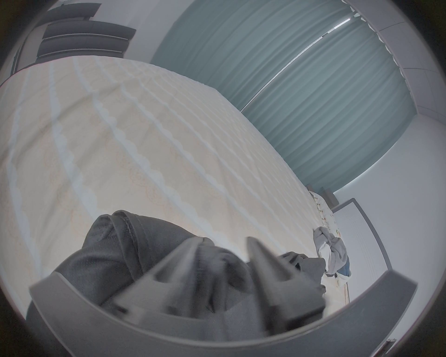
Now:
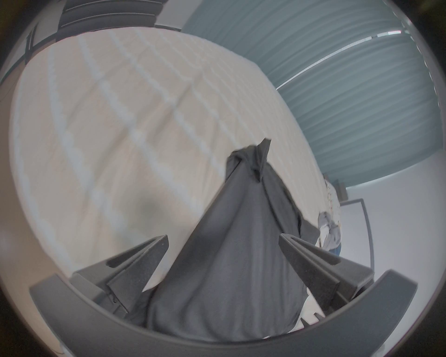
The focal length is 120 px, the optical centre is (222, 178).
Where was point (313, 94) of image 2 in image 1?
[278, 109]
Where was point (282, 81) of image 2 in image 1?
[245, 103]
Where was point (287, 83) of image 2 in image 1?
[250, 104]
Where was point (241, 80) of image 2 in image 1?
[184, 95]
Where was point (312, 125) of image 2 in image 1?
[283, 140]
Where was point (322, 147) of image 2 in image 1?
[298, 159]
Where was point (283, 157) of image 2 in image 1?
[244, 173]
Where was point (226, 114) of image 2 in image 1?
[133, 122]
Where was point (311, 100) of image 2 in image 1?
[277, 116]
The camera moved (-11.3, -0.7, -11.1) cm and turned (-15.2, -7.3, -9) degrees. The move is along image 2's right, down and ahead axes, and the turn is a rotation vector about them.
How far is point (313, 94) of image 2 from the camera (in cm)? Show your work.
Match in image 1: (278, 109)
Lens distortion: too large to triangulate
Depth by eye ≈ 94.9 cm
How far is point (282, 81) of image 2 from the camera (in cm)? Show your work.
Match in image 1: (245, 103)
Lens distortion: too large to triangulate
Depth by eye ≈ 102.7 cm
